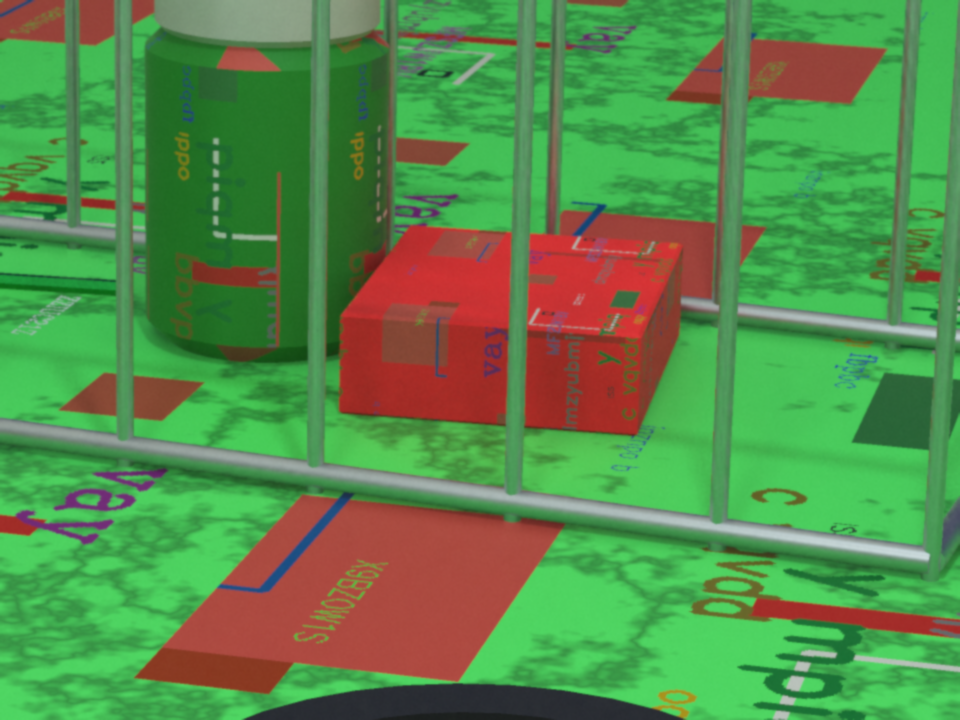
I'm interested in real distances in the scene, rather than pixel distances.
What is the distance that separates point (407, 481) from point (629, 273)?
0.127 m

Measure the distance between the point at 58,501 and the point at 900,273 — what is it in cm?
25.3

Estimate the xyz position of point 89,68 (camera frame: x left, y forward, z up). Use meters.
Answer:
(0.141, 1.257, 0.105)

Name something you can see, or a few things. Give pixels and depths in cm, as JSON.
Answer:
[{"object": "jar", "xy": [258, 172], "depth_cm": 89.4}]

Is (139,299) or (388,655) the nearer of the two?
(388,655)

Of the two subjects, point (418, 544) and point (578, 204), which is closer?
point (418, 544)

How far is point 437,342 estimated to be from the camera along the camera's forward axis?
34.05 inches

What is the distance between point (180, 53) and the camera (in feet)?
2.939

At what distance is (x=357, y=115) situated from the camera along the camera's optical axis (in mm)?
902

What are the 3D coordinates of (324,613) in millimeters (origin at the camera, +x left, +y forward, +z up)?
(33, 742, -54)

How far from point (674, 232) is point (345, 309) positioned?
171 mm

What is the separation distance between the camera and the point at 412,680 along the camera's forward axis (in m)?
0.708

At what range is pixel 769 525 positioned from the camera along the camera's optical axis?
0.782m

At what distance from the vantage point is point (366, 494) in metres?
0.812

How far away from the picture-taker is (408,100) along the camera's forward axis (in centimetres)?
122.0

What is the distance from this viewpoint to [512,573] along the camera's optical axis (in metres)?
0.769

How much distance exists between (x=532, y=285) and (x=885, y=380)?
98 millimetres

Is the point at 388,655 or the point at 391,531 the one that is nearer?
the point at 388,655
